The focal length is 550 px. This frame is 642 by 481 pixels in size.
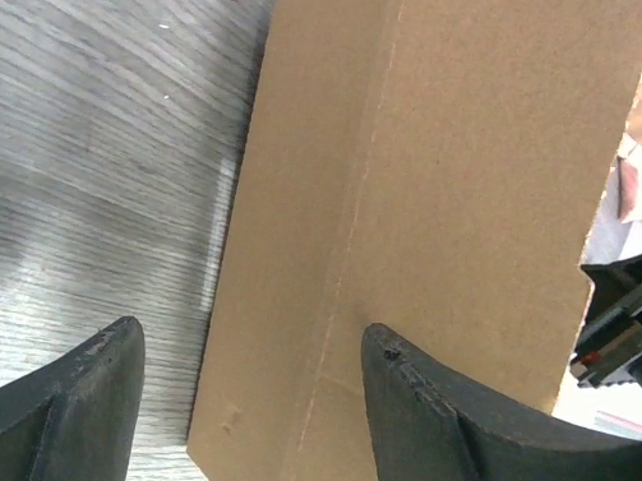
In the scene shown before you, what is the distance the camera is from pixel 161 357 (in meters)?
0.206

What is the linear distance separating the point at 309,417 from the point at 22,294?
0.096m

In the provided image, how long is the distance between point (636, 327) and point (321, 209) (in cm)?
23.2

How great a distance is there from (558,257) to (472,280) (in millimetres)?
20

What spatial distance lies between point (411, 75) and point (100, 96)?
0.092 metres

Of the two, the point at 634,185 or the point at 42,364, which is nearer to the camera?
the point at 42,364

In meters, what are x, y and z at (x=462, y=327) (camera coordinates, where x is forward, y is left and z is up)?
(0.141, -0.035, -0.022)

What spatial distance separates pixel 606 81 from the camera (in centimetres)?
12.4

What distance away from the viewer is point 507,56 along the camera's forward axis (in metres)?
0.135

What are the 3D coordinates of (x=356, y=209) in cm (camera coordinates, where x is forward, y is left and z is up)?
(16.0, -1.0, 0.9)

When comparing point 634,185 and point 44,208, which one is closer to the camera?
point 44,208

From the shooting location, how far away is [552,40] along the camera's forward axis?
0.426 ft

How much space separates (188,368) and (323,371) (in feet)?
0.249

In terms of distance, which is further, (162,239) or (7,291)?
(162,239)

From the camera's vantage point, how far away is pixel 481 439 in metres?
0.071

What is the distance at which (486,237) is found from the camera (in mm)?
138

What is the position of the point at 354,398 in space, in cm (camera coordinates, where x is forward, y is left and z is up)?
(16.0, -0.9, -4.6)

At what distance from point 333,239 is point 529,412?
88mm

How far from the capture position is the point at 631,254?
0.816 meters

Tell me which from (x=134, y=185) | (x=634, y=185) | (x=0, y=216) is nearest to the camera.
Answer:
(x=0, y=216)

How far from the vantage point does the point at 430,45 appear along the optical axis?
14.7cm

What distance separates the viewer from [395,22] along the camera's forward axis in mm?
154

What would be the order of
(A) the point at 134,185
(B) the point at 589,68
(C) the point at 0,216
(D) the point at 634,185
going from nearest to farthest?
(B) the point at 589,68 < (C) the point at 0,216 < (A) the point at 134,185 < (D) the point at 634,185
